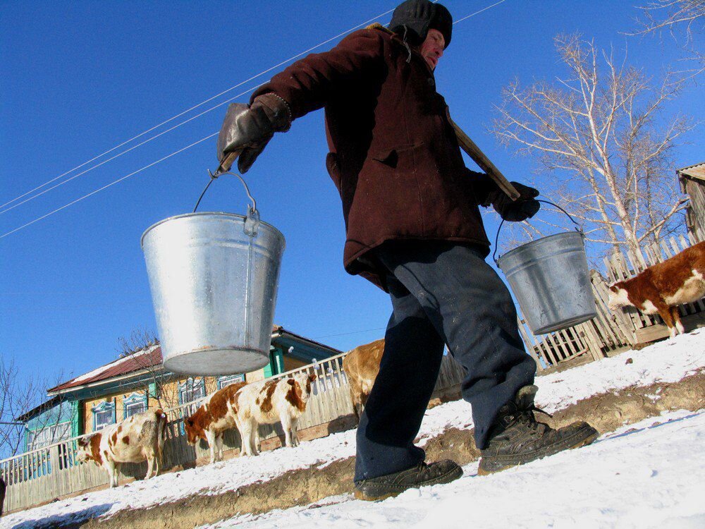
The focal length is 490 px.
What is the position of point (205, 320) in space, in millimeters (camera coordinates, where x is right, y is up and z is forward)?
(-557, -212, 1843)

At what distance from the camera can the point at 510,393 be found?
5.60 ft

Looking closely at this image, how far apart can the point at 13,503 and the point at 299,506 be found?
1411 centimetres

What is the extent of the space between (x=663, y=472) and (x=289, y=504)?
387 centimetres

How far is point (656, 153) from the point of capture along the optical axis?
56.3 feet

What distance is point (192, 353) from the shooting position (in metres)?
1.85

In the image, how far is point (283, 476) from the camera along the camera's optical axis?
4.68 meters

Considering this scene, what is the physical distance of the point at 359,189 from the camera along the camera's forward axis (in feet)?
6.59

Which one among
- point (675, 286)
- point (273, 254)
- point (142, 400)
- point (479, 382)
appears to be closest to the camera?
point (479, 382)

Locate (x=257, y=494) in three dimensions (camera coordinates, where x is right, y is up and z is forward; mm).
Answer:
(-900, -2184, 4617)

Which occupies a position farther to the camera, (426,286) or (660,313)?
(660,313)

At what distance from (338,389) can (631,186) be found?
13212 mm

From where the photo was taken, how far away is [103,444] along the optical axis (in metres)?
11.1

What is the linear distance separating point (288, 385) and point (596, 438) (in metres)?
8.16

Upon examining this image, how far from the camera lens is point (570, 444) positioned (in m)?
1.68

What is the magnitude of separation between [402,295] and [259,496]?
3.33 metres

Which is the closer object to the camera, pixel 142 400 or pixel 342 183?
pixel 342 183

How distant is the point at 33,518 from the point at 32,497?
25.7ft

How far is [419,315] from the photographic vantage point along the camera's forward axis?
7.04 ft

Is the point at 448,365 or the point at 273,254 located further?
the point at 448,365

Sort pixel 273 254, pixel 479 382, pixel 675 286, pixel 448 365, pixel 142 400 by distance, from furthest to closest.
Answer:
pixel 142 400, pixel 448 365, pixel 675 286, pixel 273 254, pixel 479 382

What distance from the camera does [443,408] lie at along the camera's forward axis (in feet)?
20.1

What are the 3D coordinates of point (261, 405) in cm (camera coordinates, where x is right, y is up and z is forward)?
(-179, -278, 963)
